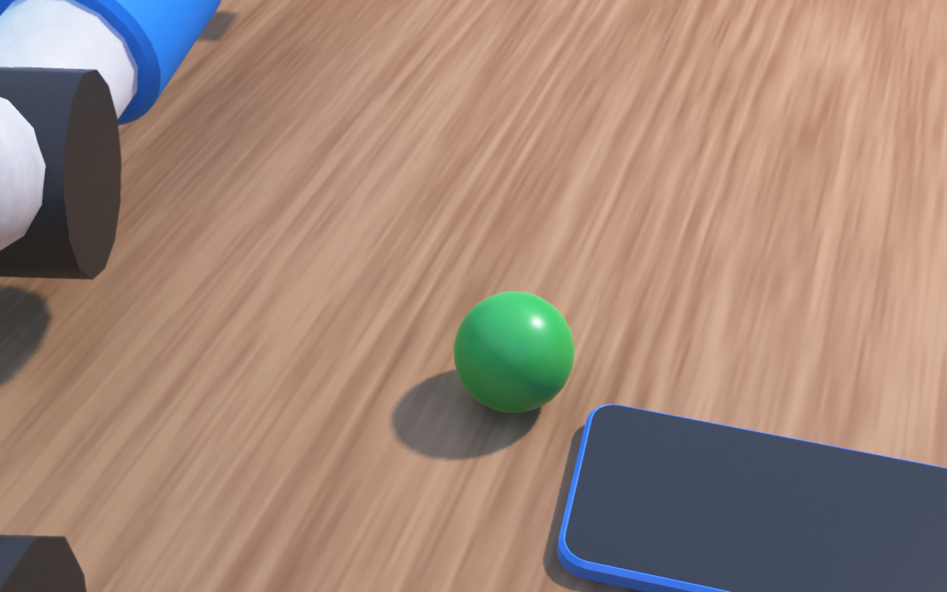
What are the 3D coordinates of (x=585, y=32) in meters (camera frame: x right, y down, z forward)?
(0.060, -0.141, 0.673)

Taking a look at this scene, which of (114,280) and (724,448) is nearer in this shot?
(724,448)

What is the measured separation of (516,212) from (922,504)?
21.2 cm

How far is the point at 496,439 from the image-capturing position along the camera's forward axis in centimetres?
44.3

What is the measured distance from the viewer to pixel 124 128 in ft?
1.918

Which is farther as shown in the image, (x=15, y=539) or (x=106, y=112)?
(x=106, y=112)

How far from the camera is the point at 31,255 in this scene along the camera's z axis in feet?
1.385

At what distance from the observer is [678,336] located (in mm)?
489

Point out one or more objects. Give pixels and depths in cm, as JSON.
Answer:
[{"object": "ball", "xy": [513, 351], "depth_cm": 42.5}]

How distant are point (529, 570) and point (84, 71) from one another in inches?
8.88

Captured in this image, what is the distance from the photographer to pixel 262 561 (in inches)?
15.70

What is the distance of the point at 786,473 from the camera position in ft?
1.394

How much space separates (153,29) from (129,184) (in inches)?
3.63

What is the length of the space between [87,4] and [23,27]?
2.6 cm

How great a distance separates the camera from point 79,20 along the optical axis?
0.464 m

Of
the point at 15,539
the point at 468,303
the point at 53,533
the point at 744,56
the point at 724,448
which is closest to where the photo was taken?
the point at 15,539

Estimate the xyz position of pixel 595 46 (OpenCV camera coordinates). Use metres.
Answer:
(0.064, -0.130, 0.661)

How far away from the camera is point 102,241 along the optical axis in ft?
1.494
